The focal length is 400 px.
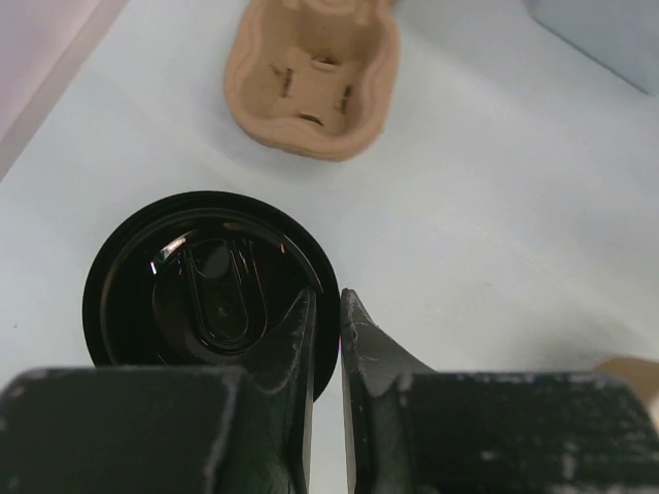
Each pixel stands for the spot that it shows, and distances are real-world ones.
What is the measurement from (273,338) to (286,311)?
0.270 ft

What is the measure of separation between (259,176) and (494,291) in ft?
0.653

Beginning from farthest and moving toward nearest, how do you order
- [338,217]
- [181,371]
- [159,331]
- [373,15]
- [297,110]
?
1. [338,217]
2. [297,110]
3. [373,15]
4. [159,331]
5. [181,371]

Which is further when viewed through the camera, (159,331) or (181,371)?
(159,331)

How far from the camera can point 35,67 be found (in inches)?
12.65

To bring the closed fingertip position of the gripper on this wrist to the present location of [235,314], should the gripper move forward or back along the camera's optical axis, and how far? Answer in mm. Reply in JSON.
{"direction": "forward", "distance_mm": 29}

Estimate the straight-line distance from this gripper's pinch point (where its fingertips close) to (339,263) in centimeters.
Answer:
15.8

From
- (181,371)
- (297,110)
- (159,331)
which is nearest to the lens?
(181,371)

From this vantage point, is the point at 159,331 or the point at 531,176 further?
the point at 531,176

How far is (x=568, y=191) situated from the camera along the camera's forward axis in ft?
0.982

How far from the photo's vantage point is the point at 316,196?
0.310 metres

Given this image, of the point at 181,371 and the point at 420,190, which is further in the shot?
the point at 420,190

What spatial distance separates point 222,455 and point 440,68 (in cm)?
32.8

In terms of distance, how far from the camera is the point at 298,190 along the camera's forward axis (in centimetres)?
31.1

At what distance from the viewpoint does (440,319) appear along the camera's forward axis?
30.2 cm

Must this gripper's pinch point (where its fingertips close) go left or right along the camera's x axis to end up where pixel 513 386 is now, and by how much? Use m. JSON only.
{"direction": "right", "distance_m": 0.017}

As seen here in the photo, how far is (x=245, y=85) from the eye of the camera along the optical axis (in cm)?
25.5

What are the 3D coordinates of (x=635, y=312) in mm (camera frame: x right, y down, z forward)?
(224, 46, 295)

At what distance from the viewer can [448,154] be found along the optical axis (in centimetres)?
30.5

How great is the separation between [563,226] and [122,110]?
357mm

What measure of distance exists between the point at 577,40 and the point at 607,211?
12.9 centimetres

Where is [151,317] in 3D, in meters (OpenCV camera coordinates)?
(-0.077, 0.029, 0.171)

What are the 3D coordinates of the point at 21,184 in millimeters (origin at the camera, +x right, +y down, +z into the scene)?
(-255, -53, 325)

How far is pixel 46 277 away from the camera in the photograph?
322mm

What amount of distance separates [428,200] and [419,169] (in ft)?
0.081

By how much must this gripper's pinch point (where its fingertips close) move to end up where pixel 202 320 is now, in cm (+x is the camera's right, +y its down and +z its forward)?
(-5.6, 1.3, 2.7)

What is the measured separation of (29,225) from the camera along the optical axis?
324mm
